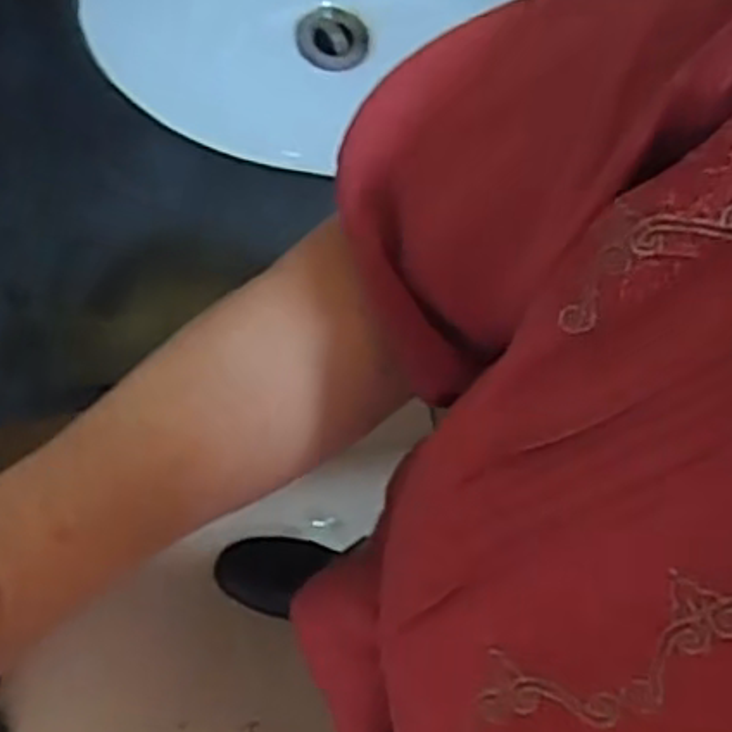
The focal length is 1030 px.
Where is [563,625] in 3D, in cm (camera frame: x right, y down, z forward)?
(5.0, 6.6, 29.0)

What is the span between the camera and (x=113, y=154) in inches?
23.94

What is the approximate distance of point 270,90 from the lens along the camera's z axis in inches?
33.17

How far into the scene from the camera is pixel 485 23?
37.0 centimetres

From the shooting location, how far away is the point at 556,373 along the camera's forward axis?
294mm

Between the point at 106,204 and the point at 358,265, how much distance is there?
0.909ft

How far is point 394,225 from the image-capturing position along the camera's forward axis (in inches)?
14.52

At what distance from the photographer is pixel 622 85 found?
0.994ft

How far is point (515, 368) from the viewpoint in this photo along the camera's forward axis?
0.309 metres

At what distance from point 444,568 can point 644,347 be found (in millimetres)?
94

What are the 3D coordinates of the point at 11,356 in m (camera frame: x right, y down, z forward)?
(-0.204, -0.005, 0.575)

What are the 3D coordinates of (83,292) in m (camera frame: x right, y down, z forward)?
(-0.166, -0.043, 0.589)

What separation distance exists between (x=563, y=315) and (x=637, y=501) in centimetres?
5.1

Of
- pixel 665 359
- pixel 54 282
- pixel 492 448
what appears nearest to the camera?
pixel 665 359

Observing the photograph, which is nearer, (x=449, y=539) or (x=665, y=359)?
(x=665, y=359)

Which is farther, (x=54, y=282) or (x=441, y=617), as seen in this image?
(x=54, y=282)

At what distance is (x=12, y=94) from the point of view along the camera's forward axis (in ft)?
1.982

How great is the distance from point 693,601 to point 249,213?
401 mm

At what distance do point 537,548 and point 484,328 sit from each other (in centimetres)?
9.4

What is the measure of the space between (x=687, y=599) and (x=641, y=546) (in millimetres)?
15

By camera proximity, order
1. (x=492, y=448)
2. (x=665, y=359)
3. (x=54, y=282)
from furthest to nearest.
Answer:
(x=54, y=282) → (x=492, y=448) → (x=665, y=359)

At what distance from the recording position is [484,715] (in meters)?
0.305
